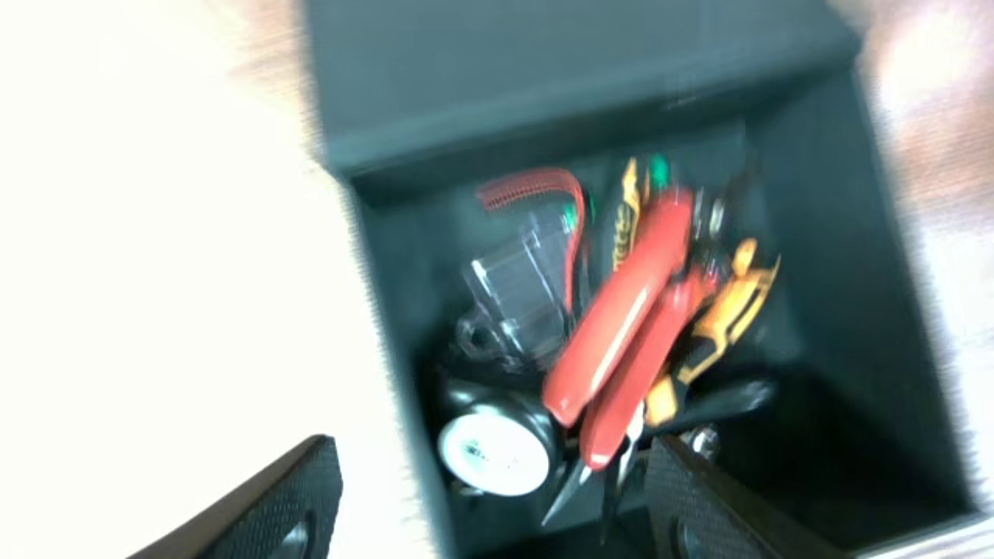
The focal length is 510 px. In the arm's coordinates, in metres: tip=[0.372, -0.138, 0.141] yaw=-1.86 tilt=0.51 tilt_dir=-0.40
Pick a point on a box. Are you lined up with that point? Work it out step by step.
Box: pixel (477, 90)
Spot straight below the gripper: (478, 381)
Offset right in the image: about -0.003 m
Offset up in the image: about 0.101 m
Image right, in the arm's axes = (cos(yaw), sin(yaw)) = (cos(-1.86), sin(-1.86)) = (-0.285, -0.958)
Image up, in the arm's axes = (-sin(yaw), cos(yaw)) = (0.958, -0.285)
Move = offset right * image right + offset up * image up = -0.003 * (-0.285, -0.958) + 0.101 * (0.958, -0.285) = (0.098, -0.026) m
Target = tip + move = (0.372, -0.138) + (0.098, -0.026) = (0.470, -0.164) m
Distance to move = sqrt(0.098^2 + (-0.026)^2) = 0.101 m
Lined up (within 0.02 m)? 0.101 >= 0.02, so no
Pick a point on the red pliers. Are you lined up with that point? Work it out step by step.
Red pliers: pixel (646, 303)
Spot straight below the gripper: (478, 381)
Offset right in the image: about 0.057 m
Offset up in the image: about 0.030 m
Image right, in the arm's axes = (cos(yaw), sin(yaw)) = (cos(-1.86), sin(-1.86)) = (-0.285, -0.958)
Image up, in the arm's axes = (-sin(yaw), cos(yaw)) = (0.958, -0.285)
Move = offset right * image right + offset up * image up = 0.057 * (-0.285, -0.958) + 0.030 * (0.958, -0.285) = (0.012, -0.063) m
Target = tip + move = (0.372, -0.138) + (0.012, -0.063) = (0.384, -0.201) m
Distance to move = sqrt(0.012^2 + (-0.063)^2) = 0.064 m
Lined up (within 0.02 m)? 0.064 >= 0.02, so no
